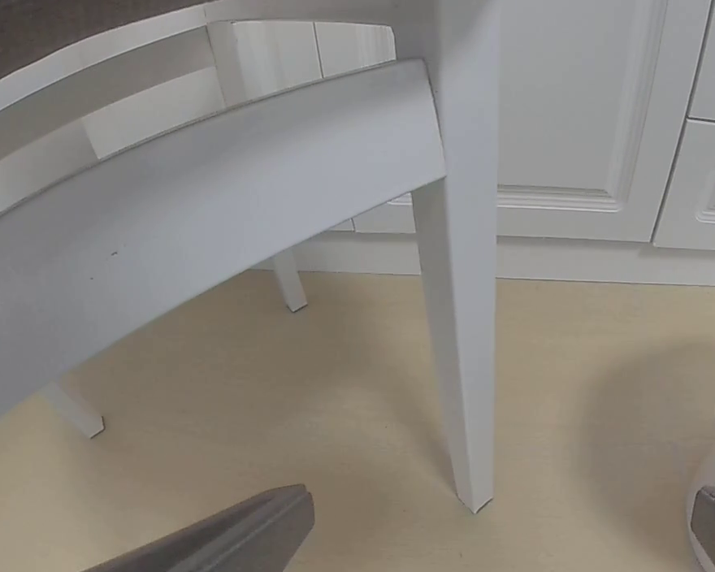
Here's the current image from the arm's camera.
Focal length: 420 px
Input: Which of the two, the surface at (466,395) or the surface at (305,44), is further from the camera?
Output: the surface at (305,44)
Input: Depth comparison between the surface at (230,31) and the surface at (561,533): which is farther?
Output: the surface at (230,31)
Input: Find the distance between the surface at (265,458) and the camera.
Output: 18.1 in
